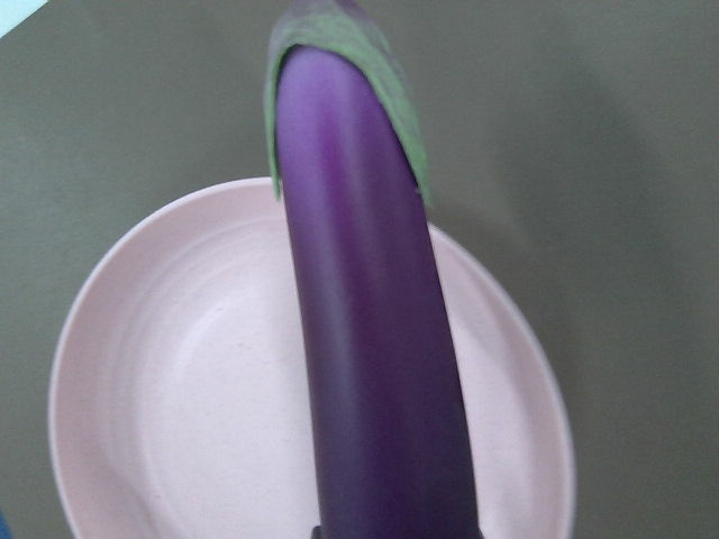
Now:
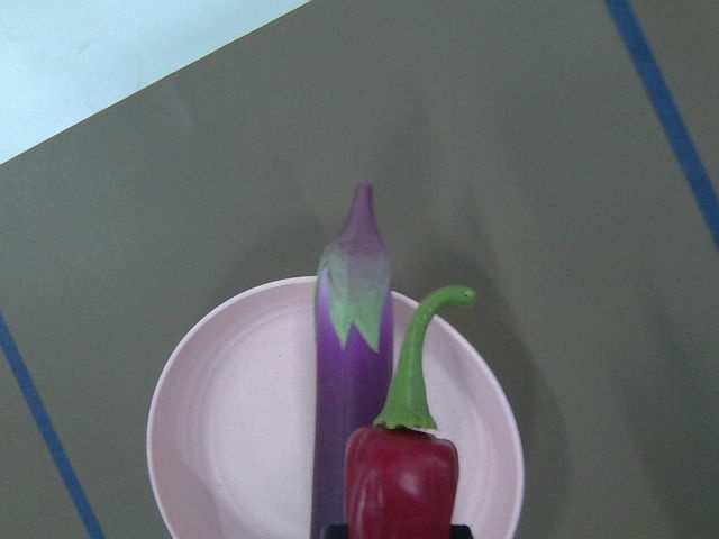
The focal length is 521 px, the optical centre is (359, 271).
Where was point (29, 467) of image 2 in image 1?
out of view
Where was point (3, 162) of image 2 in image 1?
out of view
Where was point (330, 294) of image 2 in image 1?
moved
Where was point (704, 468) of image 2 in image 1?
out of view
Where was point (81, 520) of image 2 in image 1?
out of view
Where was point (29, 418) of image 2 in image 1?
out of view
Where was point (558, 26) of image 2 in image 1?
out of view
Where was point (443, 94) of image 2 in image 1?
out of view
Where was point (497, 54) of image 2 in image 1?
out of view
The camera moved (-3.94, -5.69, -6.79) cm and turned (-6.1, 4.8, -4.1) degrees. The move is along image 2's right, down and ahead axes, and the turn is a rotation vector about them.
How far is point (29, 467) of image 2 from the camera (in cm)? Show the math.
Match in image 1: out of view, so can't triangulate
Estimated depth ~ 32.9 cm
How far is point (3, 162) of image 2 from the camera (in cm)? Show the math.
Match in image 1: out of view, so can't triangulate
Estimated depth ~ 31.0 cm
